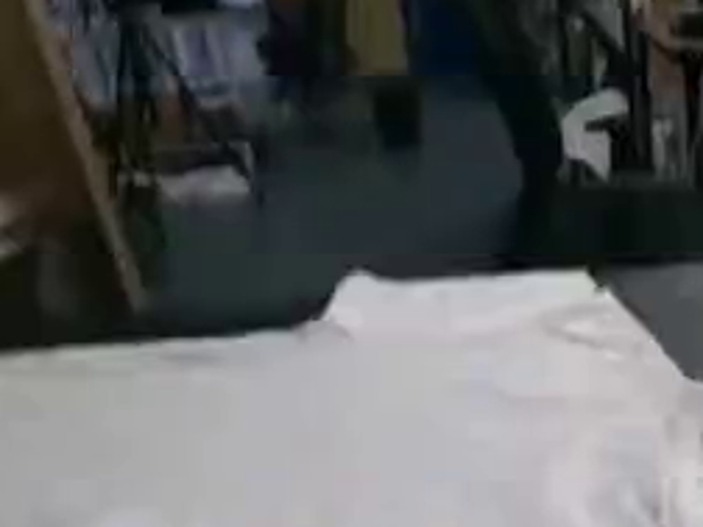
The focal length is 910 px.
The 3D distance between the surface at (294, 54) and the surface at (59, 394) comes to 654.8 centimetres.
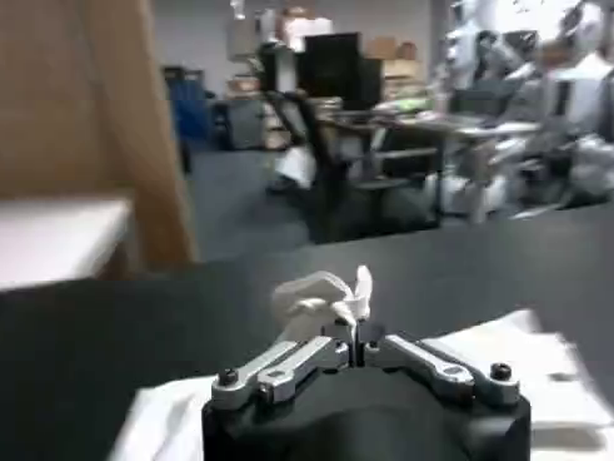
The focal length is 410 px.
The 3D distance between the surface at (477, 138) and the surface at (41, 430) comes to 169.0 centimetres.
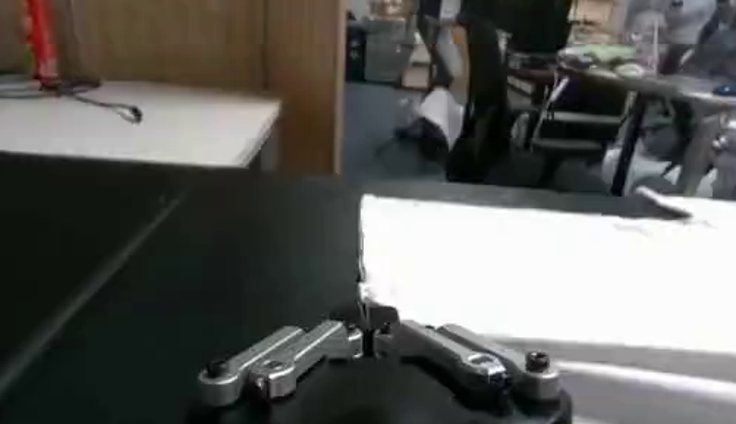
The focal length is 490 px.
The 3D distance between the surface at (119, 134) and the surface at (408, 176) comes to 253.0 centimetres.
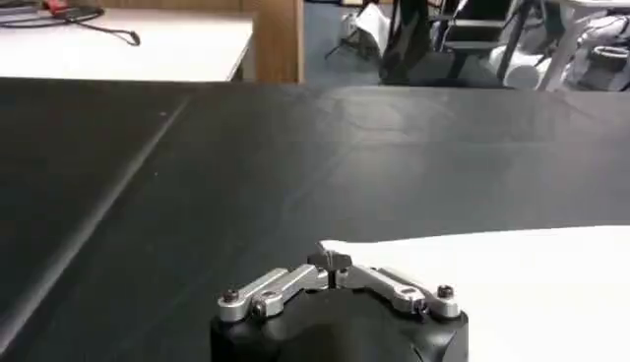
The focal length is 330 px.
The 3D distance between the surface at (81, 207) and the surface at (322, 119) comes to 27.6 centimetres.
